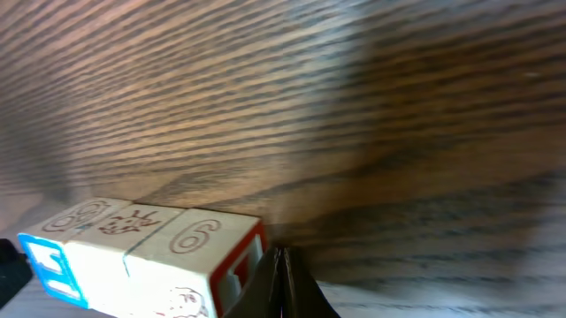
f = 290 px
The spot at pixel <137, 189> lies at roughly 4.7 inches from the camera.
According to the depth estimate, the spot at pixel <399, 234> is 3.1 inches from the camera.
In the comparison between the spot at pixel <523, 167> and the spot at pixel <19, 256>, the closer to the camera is the spot at pixel <523, 167>.
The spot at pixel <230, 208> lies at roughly 3.9 inches from the camera.
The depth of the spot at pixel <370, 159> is 2.9 inches.
